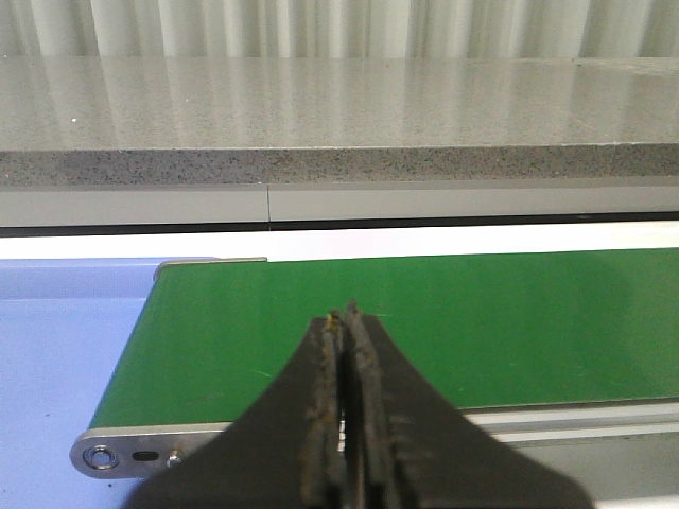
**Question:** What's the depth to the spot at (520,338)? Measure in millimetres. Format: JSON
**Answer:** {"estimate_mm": 298}

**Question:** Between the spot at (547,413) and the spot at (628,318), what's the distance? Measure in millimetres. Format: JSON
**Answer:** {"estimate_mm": 102}

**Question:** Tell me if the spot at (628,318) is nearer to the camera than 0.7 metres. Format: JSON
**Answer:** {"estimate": true}

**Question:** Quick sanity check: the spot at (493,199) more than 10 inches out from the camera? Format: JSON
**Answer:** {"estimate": true}

